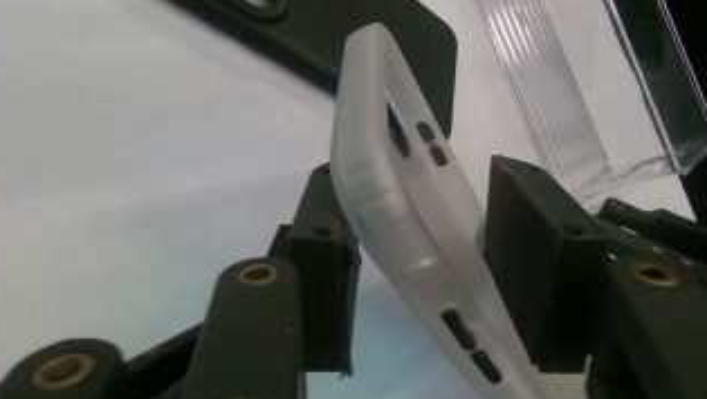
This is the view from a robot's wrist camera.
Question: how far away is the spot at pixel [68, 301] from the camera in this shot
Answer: 13.8 cm

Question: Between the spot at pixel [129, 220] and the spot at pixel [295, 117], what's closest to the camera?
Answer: The spot at pixel [129, 220]

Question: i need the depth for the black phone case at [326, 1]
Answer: 21.2 cm

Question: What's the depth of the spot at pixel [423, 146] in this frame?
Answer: 14.7 cm

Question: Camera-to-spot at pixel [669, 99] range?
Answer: 31.8 cm

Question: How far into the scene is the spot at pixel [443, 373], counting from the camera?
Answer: 21.2 cm

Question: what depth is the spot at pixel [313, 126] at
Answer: 20.3 cm

